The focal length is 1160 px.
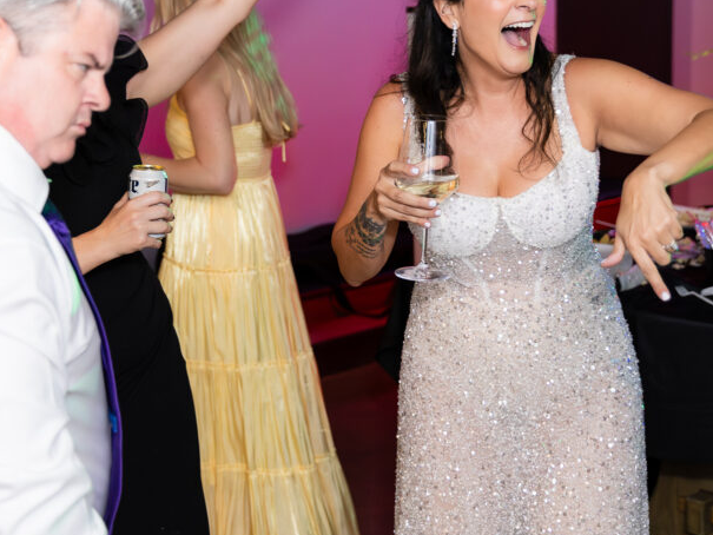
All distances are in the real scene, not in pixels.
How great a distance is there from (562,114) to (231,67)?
4.01ft

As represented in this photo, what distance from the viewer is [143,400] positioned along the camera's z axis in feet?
6.12

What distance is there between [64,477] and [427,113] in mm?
1438

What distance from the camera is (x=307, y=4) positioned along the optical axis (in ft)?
17.6

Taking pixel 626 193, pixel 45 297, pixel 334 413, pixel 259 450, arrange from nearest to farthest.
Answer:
pixel 45 297
pixel 626 193
pixel 259 450
pixel 334 413

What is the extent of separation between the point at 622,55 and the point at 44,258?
649 centimetres

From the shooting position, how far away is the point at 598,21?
7002mm

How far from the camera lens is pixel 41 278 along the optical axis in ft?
3.53

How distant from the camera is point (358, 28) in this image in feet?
18.5

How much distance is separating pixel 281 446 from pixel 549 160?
1369 mm

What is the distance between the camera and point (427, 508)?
2272 mm

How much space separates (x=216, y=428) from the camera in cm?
325

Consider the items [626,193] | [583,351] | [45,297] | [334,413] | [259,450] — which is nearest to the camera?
[45,297]

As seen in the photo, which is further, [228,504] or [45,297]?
[228,504]

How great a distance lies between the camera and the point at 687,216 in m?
3.56

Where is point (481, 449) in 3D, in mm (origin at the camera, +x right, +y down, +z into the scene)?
(240, 350, 2239)

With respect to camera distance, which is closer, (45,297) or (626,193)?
(45,297)

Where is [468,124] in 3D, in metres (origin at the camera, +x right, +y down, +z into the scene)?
(0.22, -0.29, 2.32)

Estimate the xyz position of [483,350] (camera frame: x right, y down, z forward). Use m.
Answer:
(0.24, 0.16, 2.24)

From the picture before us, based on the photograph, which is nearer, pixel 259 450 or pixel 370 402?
pixel 259 450

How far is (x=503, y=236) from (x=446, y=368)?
11.0 inches

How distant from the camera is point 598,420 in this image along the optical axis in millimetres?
2139

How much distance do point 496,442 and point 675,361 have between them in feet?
2.60
